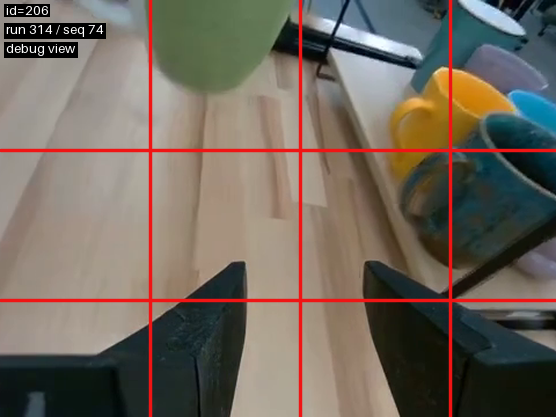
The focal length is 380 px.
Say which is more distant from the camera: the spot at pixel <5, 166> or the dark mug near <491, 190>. the spot at pixel <5, 166>
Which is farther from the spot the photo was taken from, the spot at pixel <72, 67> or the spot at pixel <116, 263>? the spot at pixel <72, 67>
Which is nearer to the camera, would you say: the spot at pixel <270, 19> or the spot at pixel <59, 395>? the spot at pixel <59, 395>
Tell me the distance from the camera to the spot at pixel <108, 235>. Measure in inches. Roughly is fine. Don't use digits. twelve inches
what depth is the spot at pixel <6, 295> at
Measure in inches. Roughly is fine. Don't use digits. ten inches
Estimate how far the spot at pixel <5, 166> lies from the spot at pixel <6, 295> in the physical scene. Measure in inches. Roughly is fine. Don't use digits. five inches
